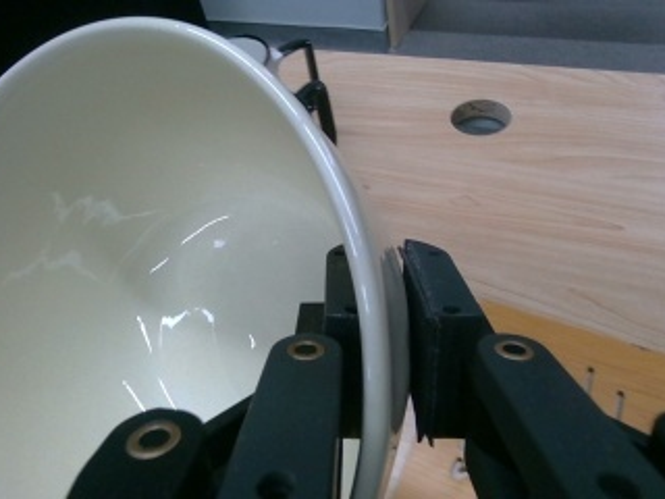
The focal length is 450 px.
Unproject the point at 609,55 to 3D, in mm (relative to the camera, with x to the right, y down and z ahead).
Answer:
(832, -583, 1317)

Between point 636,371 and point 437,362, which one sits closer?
point 437,362

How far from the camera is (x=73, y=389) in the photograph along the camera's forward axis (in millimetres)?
148

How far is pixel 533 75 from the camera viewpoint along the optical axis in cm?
39.8

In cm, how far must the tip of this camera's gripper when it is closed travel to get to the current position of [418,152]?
27.1

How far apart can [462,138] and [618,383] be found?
0.706ft

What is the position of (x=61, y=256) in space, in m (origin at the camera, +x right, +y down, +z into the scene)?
(-0.090, 0.002, 0.153)

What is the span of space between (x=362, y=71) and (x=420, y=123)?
107 mm

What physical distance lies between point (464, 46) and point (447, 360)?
162.9 centimetres

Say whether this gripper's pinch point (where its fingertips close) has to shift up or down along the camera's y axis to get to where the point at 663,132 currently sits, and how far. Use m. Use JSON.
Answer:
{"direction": "up", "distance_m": 0.095}

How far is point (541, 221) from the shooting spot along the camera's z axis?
300 mm

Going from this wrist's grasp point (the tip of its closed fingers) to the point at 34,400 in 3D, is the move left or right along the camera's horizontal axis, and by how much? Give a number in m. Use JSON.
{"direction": "left", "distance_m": 0.104}

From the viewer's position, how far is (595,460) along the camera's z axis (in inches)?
1.84

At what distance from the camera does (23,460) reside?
0.131 metres

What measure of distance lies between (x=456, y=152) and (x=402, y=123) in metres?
0.061

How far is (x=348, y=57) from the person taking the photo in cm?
47.3

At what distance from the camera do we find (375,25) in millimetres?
1541

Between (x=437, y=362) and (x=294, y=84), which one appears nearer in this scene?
(x=437, y=362)

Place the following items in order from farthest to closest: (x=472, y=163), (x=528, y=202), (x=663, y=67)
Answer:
(x=663, y=67) → (x=472, y=163) → (x=528, y=202)

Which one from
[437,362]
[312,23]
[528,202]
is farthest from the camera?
[312,23]

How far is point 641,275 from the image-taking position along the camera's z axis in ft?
0.862

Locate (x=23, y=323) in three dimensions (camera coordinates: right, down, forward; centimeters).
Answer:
(-9.9, 2.4, 14.7)

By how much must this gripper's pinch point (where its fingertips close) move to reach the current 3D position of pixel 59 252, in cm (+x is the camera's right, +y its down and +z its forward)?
(-10.3, -0.5, 4.0)

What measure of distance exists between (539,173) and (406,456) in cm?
22.1

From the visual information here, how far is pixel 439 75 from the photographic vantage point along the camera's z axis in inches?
16.65

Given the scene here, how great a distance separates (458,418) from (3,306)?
14.5cm

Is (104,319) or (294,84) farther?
(294,84)
